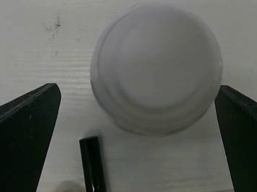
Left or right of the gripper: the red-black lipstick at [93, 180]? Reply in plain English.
Pretty sure it's left.
